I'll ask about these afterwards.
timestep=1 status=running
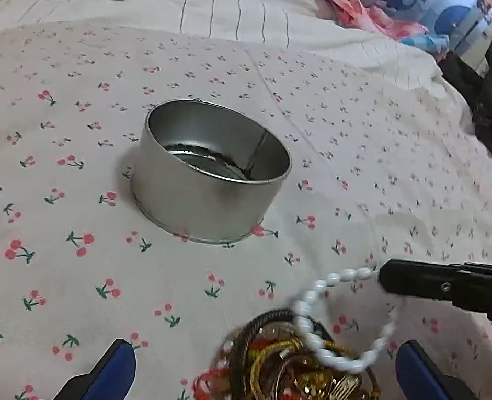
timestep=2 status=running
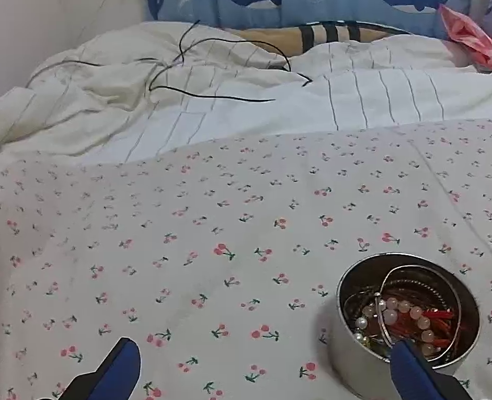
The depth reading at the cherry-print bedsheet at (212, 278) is 257 millimetres.
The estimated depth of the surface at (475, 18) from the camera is 717 millimetres.
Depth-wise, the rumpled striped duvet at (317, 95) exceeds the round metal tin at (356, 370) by 403 millimetres.
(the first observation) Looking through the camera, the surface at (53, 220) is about 163 millimetres away.
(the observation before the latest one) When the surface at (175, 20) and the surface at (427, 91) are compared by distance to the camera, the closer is the surface at (175, 20).
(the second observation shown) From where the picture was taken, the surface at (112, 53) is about 690 millimetres away.
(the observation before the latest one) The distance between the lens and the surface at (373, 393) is 141 millimetres.
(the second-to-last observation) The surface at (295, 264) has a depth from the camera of 206 millimetres.
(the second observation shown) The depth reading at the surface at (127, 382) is 94 millimetres.
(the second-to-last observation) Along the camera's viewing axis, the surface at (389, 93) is 572 millimetres out.
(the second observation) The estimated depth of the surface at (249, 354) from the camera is 198 millimetres.
